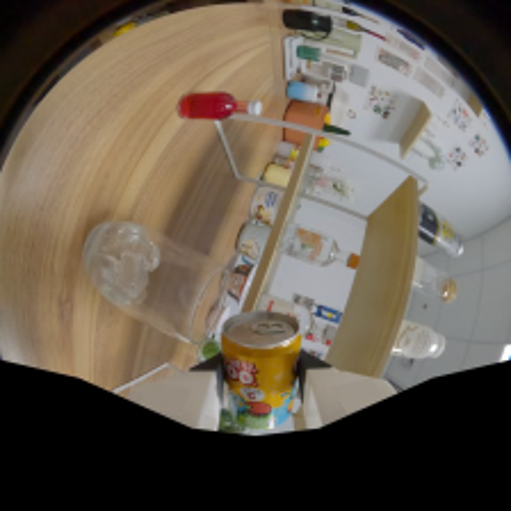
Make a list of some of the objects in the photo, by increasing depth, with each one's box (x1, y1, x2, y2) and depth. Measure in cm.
clear glass cup: [82, 221, 230, 344]; 11.1 cm
red bottle: [178, 91, 262, 121]; 16.5 cm
clear glass bottle: [278, 224, 360, 269]; 21.2 cm
terracotta pot: [283, 100, 328, 144]; 57.3 cm
yellow cup: [262, 164, 292, 187]; 63.8 cm

